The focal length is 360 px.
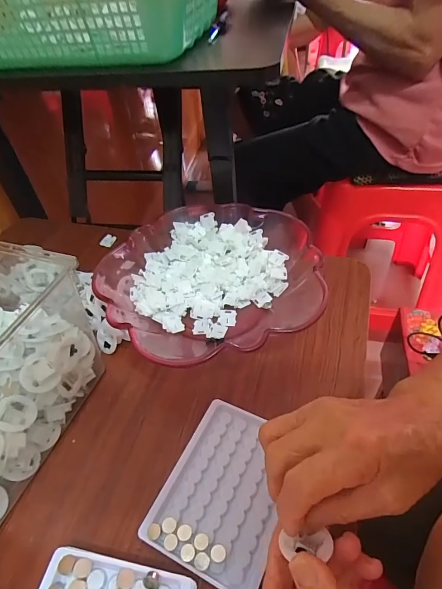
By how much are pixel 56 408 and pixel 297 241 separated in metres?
0.327

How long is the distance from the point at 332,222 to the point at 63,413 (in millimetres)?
681

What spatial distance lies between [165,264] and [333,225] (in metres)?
0.492

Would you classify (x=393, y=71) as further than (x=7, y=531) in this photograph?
Yes

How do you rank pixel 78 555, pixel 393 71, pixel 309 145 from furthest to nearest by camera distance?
1. pixel 309 145
2. pixel 393 71
3. pixel 78 555

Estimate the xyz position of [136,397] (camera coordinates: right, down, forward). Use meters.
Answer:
(-0.087, 0.107, 0.371)

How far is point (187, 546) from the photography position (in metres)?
0.262

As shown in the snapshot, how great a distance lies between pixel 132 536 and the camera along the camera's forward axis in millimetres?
278

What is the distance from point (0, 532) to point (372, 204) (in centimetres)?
78.9

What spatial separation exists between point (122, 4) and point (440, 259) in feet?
2.540

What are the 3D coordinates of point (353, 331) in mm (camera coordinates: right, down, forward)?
(149, 42, 404)

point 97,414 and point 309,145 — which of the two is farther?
point 309,145

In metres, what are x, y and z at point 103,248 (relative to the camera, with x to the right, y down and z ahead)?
(-0.178, -0.069, 0.554)

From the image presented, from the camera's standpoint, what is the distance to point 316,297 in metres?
0.382

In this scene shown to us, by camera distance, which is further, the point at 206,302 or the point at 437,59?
the point at 437,59

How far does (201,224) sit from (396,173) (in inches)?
17.64

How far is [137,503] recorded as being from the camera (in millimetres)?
297

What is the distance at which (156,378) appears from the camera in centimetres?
38.2

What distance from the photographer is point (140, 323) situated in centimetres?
41.2

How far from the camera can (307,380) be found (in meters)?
0.371

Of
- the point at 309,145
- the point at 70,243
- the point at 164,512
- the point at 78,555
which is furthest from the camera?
the point at 309,145

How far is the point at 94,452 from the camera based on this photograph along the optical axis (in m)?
0.334

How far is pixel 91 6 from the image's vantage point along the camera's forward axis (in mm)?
394
